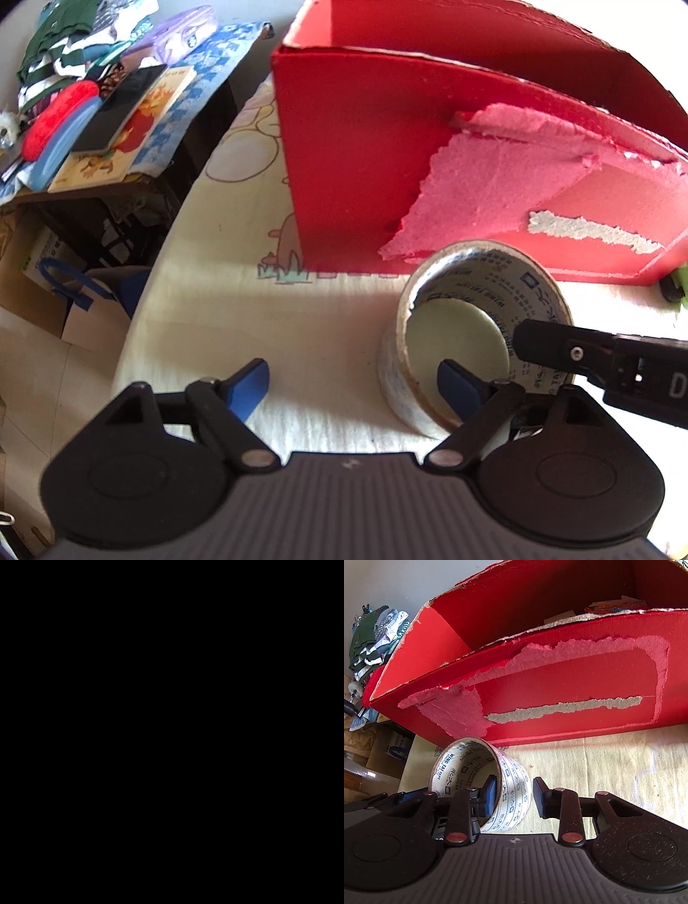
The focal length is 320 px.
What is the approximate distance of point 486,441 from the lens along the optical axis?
0.210 ft

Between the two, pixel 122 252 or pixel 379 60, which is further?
pixel 122 252

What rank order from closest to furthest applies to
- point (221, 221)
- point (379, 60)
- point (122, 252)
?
point (379, 60) → point (221, 221) → point (122, 252)

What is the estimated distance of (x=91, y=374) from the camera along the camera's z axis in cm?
82.0

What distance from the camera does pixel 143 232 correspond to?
2.978ft

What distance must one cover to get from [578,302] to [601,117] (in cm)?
14.7

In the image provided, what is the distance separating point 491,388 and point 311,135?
0.340 ft

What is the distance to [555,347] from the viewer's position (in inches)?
4.10

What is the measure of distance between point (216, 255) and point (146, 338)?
0.229 feet

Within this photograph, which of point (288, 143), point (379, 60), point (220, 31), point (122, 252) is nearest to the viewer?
point (379, 60)

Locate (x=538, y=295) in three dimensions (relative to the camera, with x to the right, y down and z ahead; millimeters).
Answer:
(86, 4, 132)

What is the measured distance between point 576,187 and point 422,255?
8.6 cm

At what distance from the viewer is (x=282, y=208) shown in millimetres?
206

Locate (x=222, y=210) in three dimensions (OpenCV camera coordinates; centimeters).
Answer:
(-9.1, -5.3, 20.6)

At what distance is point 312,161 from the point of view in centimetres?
10.8

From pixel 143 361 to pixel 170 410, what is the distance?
0.105m

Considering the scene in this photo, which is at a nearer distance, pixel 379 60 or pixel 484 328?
pixel 379 60

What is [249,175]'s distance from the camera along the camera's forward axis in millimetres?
221

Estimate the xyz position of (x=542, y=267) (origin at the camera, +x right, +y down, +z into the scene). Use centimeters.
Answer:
(8.4, -0.8, 12.6)

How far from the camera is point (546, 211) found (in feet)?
0.401

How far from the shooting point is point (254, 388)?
0.386 feet

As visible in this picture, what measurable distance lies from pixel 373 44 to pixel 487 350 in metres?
0.248

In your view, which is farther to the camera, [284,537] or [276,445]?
[276,445]
